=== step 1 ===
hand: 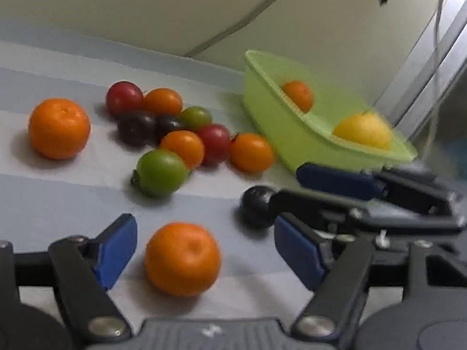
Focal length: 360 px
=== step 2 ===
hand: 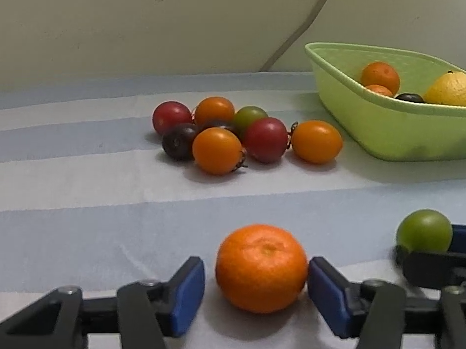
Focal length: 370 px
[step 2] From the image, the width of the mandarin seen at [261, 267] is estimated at 4 centimetres.
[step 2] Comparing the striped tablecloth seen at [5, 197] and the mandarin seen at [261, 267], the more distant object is the striped tablecloth.
